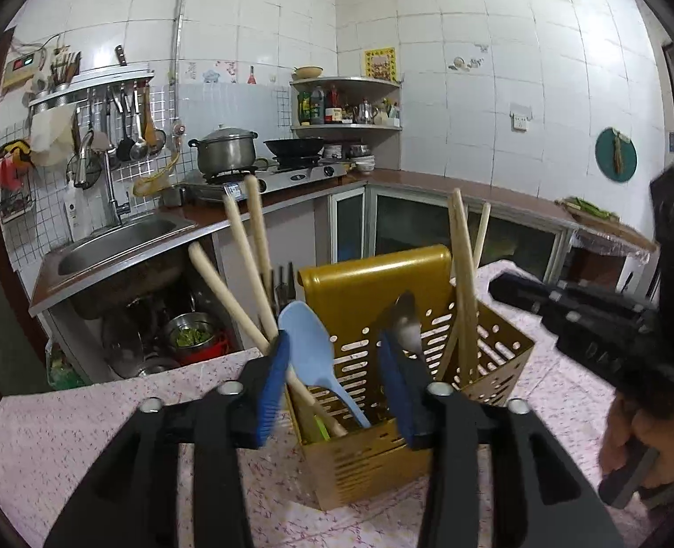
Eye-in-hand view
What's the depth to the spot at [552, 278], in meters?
0.971m.
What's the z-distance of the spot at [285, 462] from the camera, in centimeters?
19.0cm.
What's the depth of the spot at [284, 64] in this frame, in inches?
52.7in.
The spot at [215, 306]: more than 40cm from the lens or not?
Yes.
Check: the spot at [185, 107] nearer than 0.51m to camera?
No.
